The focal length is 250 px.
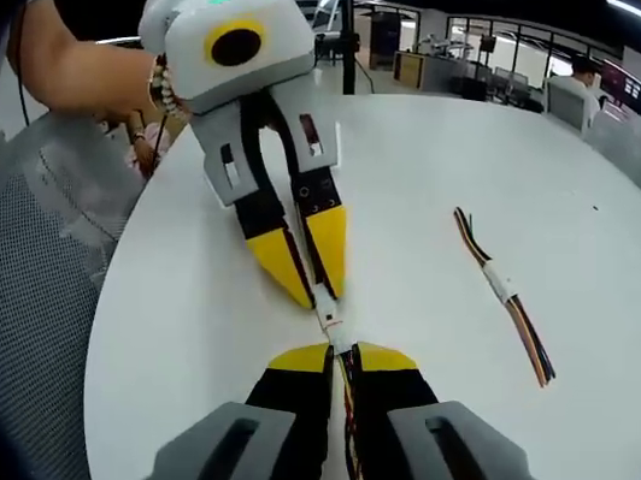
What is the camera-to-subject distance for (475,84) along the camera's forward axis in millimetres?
3347

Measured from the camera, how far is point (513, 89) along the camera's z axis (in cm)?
323.6

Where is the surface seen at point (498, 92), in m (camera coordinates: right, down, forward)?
(3.418, -2.907, 3.447)

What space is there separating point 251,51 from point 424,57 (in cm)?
481.9

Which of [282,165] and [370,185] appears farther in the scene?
[282,165]

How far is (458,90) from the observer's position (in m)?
3.690

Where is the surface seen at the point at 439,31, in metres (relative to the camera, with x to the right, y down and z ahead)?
(2.628, -4.815, 3.910)

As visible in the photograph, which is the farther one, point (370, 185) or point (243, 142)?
point (370, 185)

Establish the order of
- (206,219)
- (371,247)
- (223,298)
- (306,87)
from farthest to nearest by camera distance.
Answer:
(206,219)
(371,247)
(223,298)
(306,87)

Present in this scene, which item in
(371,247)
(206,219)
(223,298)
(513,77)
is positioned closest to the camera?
(223,298)

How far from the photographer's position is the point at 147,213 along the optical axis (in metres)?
0.228

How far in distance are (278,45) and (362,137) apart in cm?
24.8

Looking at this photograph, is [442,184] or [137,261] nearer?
[137,261]

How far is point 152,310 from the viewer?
146mm

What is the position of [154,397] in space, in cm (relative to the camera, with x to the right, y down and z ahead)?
(-9.8, 9.1, 10.3)

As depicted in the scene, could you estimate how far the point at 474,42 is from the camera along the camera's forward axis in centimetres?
358.5

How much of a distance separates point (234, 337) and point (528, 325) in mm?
180

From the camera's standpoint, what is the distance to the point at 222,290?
15.8 cm

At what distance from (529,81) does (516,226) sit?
6.107 meters

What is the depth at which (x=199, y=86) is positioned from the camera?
0.098 meters

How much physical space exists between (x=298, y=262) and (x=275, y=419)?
0.090 metres

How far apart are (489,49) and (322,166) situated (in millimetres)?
5071

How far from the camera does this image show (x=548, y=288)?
13.5 centimetres
